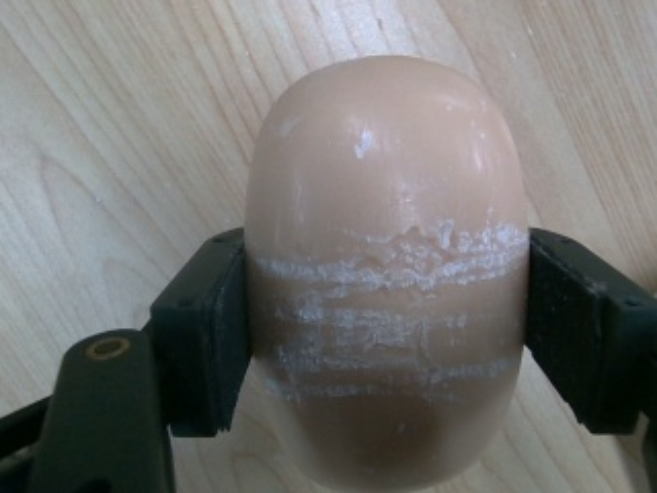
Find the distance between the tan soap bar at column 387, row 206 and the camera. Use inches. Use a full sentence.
In this image, the depth of the tan soap bar at column 387, row 206 is roughly 2.9 inches.

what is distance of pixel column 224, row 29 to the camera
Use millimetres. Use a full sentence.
Seen from the camera, pixel column 224, row 29 lies at a depth of 118 millimetres.

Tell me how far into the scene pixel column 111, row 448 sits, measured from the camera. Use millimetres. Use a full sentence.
Pixel column 111, row 448 appears at a camera distance of 52 millimetres.

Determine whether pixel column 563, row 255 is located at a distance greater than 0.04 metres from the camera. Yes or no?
Yes

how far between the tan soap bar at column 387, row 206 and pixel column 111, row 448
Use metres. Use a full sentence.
Taking depth into account, the tan soap bar at column 387, row 206 and pixel column 111, row 448 are 0.050 metres apart.

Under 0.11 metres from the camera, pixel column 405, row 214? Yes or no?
Yes

